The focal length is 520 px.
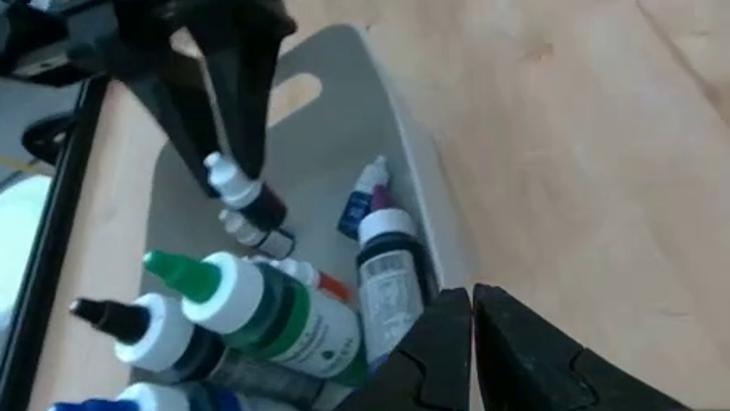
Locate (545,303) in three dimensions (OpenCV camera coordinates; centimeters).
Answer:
(7.8, 4.2, 21.6)

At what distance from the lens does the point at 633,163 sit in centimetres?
22.1

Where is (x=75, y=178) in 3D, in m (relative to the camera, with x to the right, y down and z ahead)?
(-0.285, -0.027, 0.543)

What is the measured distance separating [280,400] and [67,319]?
0.29m

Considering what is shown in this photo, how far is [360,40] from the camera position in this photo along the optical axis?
251 mm

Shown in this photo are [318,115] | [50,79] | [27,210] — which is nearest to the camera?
[50,79]

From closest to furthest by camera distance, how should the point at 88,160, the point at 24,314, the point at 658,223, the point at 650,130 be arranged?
the point at 658,223, the point at 650,130, the point at 24,314, the point at 88,160

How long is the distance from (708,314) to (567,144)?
10.0 cm

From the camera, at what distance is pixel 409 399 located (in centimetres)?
6.1

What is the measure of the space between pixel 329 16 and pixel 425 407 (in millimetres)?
407

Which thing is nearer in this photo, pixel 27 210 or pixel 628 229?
pixel 628 229

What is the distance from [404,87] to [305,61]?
0.08 m

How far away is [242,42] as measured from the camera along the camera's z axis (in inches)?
8.65

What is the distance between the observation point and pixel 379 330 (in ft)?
0.70

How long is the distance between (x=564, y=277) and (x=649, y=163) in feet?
0.21

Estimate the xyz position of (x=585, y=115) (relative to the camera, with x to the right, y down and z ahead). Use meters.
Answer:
(0.109, -0.044, 0.246)

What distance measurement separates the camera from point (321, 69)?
272 millimetres

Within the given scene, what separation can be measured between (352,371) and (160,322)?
83 millimetres

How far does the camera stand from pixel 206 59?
8.48 inches

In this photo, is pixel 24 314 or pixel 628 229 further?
pixel 24 314

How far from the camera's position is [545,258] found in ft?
0.74

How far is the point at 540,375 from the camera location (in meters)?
0.07

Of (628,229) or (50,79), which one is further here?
(50,79)
